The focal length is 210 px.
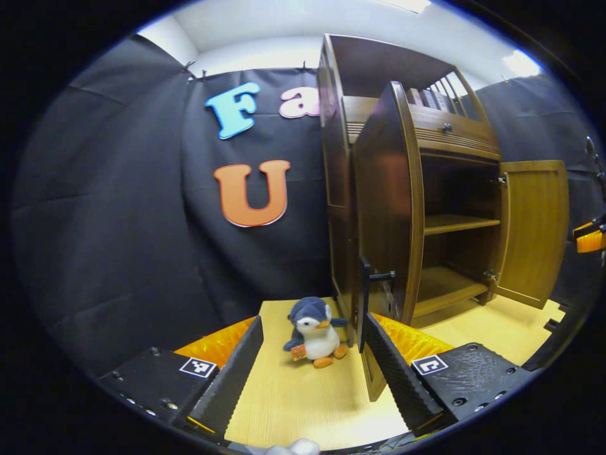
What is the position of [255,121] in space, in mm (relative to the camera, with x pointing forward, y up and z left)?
(745, 515, 209)

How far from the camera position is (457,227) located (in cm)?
40.7

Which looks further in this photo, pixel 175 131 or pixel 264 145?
pixel 264 145

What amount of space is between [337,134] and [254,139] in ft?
1.571

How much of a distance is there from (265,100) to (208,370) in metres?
0.993

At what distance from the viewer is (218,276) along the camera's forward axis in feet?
2.665

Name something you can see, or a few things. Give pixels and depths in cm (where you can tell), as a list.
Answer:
- thin black bar handle (365, 303)
- floor board (294, 397)
- small blue-and-white plush penguin (314, 332): 39.7 cm

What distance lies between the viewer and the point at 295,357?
380mm

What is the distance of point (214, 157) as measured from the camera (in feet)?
2.423

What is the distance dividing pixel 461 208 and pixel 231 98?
1116 millimetres

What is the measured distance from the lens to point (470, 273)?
0.564 metres

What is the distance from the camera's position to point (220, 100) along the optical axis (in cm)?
69.3

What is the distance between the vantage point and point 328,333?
41.3 cm

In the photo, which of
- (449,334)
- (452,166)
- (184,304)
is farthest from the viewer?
(184,304)

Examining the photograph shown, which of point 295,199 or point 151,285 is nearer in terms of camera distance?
point 151,285

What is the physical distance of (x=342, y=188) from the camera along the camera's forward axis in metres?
0.440

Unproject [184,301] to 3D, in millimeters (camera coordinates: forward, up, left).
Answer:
(582, -290, 425)

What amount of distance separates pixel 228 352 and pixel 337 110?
19.14 inches
